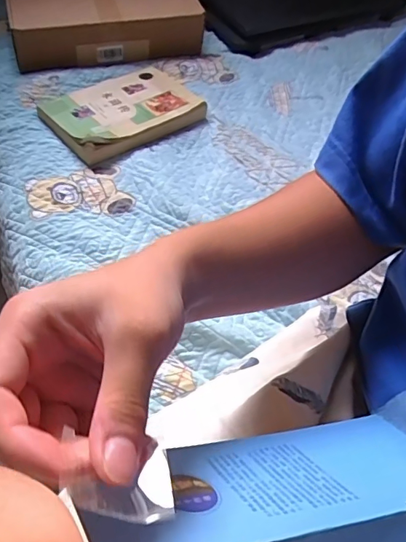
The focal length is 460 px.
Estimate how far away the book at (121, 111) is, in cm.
79.3
